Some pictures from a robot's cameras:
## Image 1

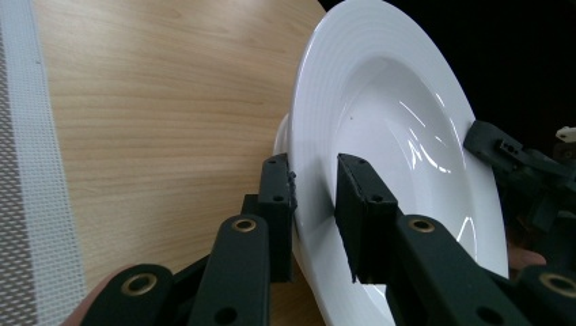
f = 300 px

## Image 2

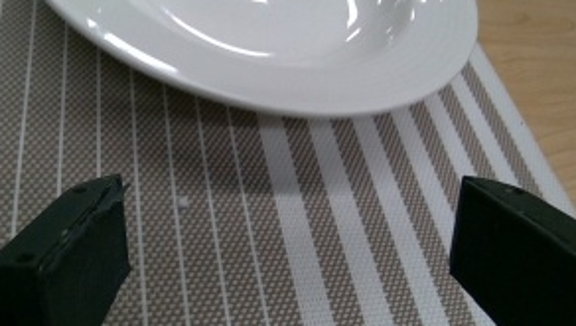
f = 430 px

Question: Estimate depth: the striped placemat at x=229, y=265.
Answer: 144 millimetres

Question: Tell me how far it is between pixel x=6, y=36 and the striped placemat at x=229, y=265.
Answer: 127 millimetres

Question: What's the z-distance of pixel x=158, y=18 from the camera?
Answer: 188 millimetres

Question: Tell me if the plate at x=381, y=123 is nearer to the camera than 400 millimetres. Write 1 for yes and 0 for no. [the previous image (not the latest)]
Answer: 1

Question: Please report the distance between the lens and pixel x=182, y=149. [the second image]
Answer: 162 millimetres

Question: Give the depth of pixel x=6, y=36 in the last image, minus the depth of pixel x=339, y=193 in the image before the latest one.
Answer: 64 millimetres

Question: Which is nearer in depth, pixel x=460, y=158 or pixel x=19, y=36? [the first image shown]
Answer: pixel x=19, y=36

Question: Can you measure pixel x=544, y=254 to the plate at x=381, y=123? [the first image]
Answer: 166 millimetres

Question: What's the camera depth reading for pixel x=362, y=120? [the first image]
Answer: 186 millimetres

